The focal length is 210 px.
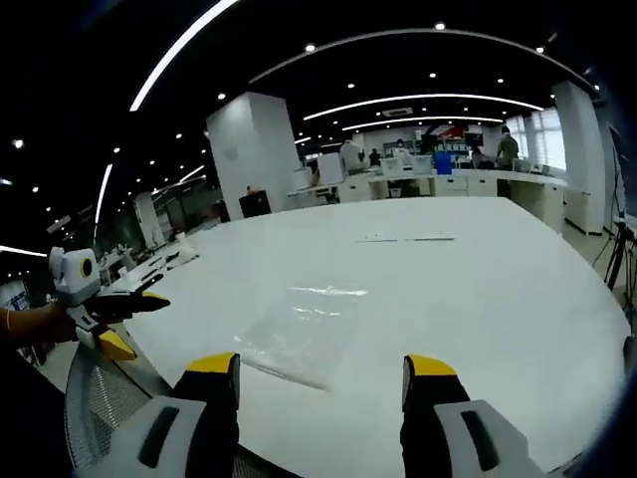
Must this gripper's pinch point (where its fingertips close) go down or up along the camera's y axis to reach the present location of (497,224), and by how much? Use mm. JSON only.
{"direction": "up", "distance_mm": 155}

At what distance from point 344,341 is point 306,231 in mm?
608

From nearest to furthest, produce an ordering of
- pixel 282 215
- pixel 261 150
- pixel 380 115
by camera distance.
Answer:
pixel 282 215, pixel 261 150, pixel 380 115

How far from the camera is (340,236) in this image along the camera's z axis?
71.1 cm

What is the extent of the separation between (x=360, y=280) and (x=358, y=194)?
78.84 inches

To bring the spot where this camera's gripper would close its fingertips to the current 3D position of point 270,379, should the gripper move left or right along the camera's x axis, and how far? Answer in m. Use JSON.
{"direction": "left", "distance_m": 0.078}

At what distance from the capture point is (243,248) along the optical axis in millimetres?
833

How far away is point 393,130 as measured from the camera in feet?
16.59

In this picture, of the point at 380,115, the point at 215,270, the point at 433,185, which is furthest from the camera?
the point at 380,115

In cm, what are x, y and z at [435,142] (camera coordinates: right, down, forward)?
(320.7, -306.4, 458.0)

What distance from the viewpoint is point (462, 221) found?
1.993ft

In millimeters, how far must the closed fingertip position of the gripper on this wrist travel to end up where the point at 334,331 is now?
197

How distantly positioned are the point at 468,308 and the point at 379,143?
20.422 ft

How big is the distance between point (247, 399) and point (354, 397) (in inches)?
5.38

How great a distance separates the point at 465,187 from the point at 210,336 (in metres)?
2.46

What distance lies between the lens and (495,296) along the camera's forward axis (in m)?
0.27

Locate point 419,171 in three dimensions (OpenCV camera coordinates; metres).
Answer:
(1.205, -0.986, 2.191)

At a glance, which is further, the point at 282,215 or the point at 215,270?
the point at 282,215

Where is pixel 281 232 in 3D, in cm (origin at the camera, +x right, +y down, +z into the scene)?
(-16.9, -9.3, 92.0)

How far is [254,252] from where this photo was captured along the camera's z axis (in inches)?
29.58

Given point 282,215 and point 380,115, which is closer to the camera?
point 282,215

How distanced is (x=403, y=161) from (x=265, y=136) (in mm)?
1786

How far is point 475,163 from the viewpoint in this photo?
246.2cm

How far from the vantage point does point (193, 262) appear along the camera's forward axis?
0.81m

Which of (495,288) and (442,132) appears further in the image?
(442,132)

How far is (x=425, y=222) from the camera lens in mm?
668

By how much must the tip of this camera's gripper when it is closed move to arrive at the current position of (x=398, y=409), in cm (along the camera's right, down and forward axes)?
(7.4, 11.2, 4.0)
